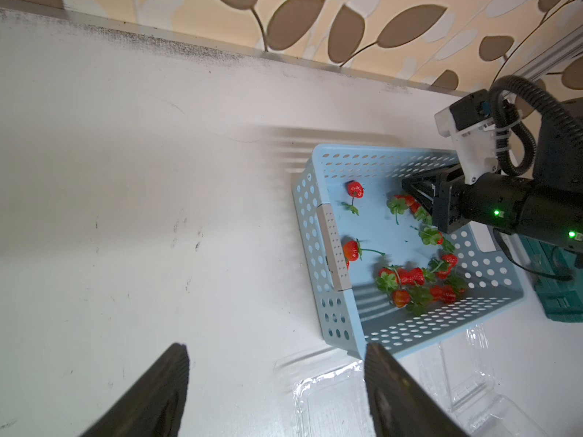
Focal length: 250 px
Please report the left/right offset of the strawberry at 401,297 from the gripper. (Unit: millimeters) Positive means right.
+168

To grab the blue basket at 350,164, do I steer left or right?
right

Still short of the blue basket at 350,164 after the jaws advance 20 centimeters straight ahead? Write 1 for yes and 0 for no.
1

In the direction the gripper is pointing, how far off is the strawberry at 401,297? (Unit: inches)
7.4

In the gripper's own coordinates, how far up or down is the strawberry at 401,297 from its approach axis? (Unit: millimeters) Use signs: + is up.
-155

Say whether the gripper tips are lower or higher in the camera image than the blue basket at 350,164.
lower

